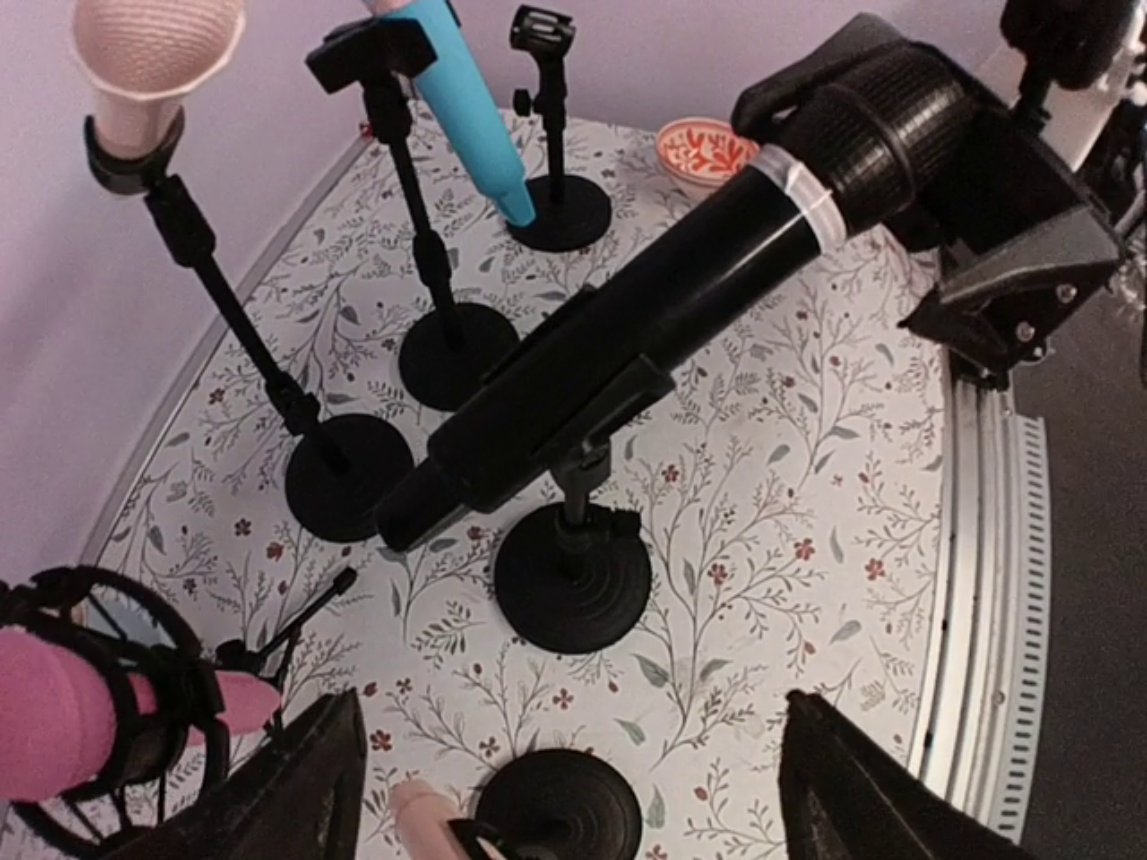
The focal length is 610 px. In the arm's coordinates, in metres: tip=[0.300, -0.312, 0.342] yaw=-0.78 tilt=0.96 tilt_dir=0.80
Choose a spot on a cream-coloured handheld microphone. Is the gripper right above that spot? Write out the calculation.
Cream-coloured handheld microphone: at (146, 52)
Where the gripper would land: (574, 734)
Offset right in the image: about -0.100 m
Offset up in the image: about 0.126 m
Image right, in the arm's axes = (cos(yaw), sin(yaw)) = (cos(-0.78), sin(-0.78)) = (0.711, -0.703)
Image up, in the arm's axes = (-sin(yaw), cos(yaw)) = (0.703, 0.711)
Move = offset right * image right + offset up * image up = -0.100 * (0.711, -0.703) + 0.126 * (0.703, 0.711) = (0.017, 0.160) m
Goal = tip + move = (0.300, -0.312) + (0.017, 0.160) = (0.317, -0.152) m
Distance to move = sqrt(0.017^2 + 0.160^2) = 0.161 m
Lined up (within 0.02 m)? 0.161 >= 0.02, so no
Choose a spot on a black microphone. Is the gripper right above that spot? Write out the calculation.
Black microphone: at (850, 160)
Where the gripper would land: (574, 734)
Offset right in the image: about 0.076 m
Offset up in the image: about 0.131 m
Image right, in the arm's axes = (cos(yaw), sin(yaw)) = (cos(-0.78), sin(-0.78)) = (0.711, -0.703)
Image up, in the arm's axes = (-sin(yaw), cos(yaw)) = (0.703, 0.711)
Move = offset right * image right + offset up * image up = 0.076 * (0.711, -0.703) + 0.131 * (0.703, 0.711) = (0.146, 0.040) m
Goal = tip + move = (0.300, -0.312) + (0.146, 0.040) = (0.446, -0.272) m
Distance to move = sqrt(0.146^2 + 0.040^2) = 0.151 m
Lined up (within 0.02 m)? 0.151 >= 0.02, so no
